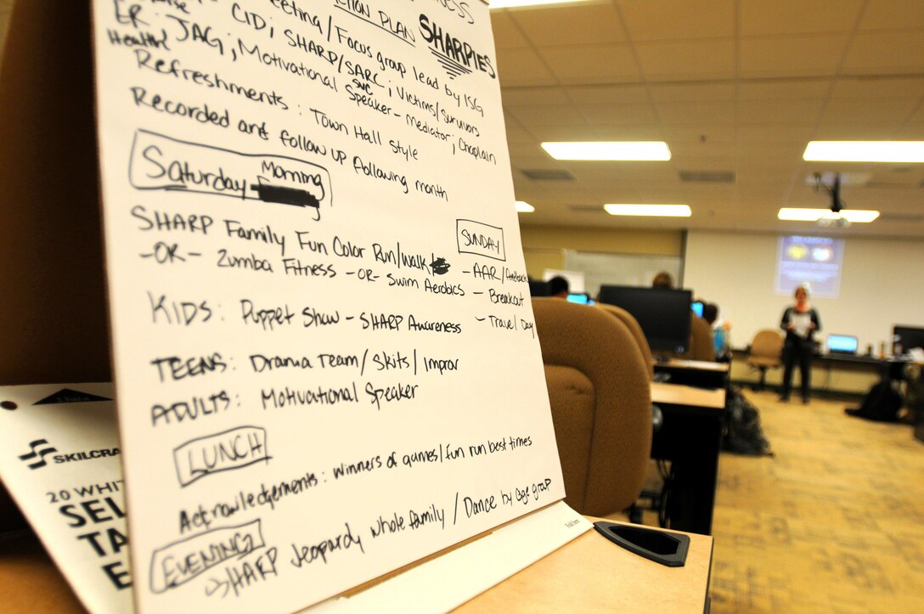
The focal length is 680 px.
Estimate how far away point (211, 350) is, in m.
0.819
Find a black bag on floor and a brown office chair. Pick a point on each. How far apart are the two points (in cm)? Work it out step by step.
Black bag on floor: at (743, 426), depth ≈ 474.1 cm
Brown office chair: at (595, 403), depth ≈ 157.3 cm
Gap across the image ≈ 177.4 cm
Depth gap = 474.1 - 157.3 = 316.8 cm
Straight-line distance = √(gap across the image² + depth gap²) = √(177.4² + 316.8²) = 363.1 cm
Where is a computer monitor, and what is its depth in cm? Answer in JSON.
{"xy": [655, 313], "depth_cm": 370.1}
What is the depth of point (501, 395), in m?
1.045
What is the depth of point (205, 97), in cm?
84.2
